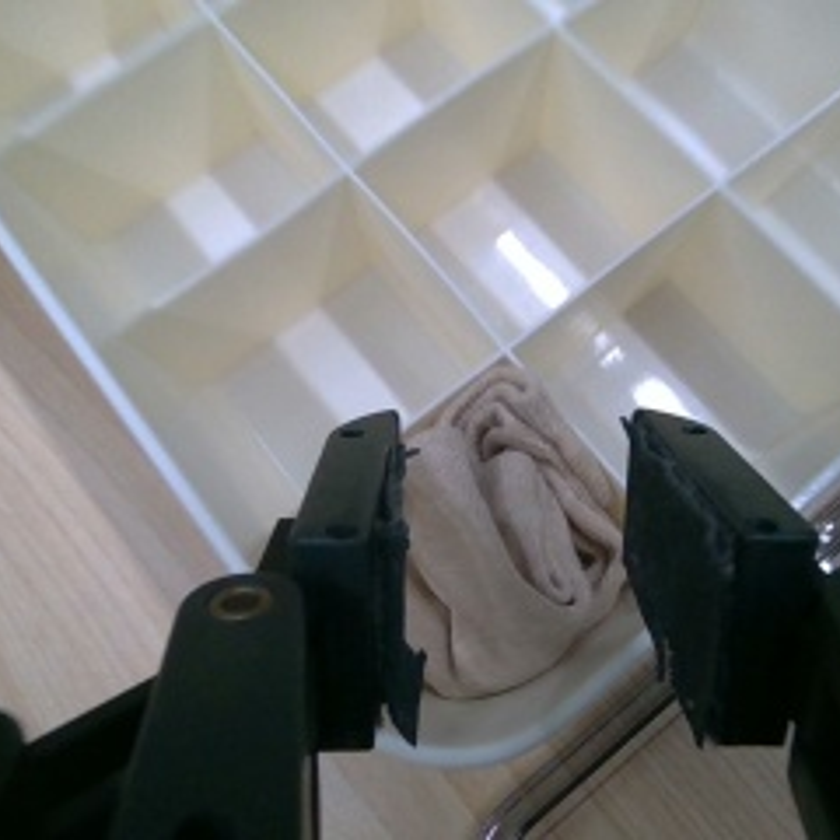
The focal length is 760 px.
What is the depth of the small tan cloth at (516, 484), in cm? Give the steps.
Actual span ~ 6.6 cm
Edges: (516, 369), (516, 684)
Span in pixels = 684 - 369 = 315 px
Distance = focal length * actual span / span in pixels = 760 * 6.6 / 315 = 15.9 cm
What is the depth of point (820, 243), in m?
0.217
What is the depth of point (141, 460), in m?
0.211
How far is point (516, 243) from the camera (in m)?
0.221
